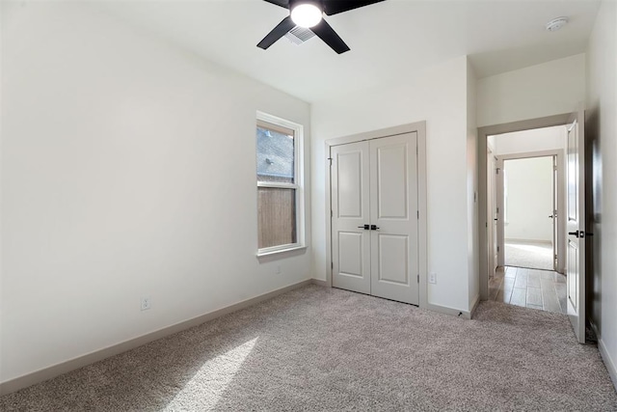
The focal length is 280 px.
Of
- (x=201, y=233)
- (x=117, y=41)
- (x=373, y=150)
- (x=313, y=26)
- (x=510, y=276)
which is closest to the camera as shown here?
(x=313, y=26)

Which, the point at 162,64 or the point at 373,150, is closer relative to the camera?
the point at 162,64

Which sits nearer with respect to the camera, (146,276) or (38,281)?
(38,281)

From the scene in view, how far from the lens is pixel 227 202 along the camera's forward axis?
10.3ft

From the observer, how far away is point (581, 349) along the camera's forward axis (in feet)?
7.49

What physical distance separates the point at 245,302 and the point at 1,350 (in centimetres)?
195

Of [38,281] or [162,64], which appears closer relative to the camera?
[38,281]

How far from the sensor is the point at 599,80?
232cm

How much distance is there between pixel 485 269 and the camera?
3533mm

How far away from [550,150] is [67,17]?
659 centimetres

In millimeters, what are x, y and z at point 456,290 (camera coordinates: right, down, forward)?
(1591, 912, 3049)

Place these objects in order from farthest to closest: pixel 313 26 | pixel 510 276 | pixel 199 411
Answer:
pixel 510 276 > pixel 313 26 > pixel 199 411

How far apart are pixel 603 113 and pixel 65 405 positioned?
4255 mm

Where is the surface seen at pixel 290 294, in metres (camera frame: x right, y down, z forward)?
(-0.24, 1.18, 3.77)

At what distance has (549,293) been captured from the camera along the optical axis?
3746 mm

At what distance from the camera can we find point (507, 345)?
238 centimetres

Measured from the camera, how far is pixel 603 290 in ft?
7.18

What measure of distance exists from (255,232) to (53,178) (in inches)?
76.1

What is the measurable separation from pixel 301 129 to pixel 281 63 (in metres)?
1.20

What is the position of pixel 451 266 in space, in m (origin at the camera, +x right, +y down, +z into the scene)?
(1.56, 0.66, 3.09)

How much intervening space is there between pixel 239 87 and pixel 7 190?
224cm

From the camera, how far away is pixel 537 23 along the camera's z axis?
94.8 inches

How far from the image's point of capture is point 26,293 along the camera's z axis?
1895mm
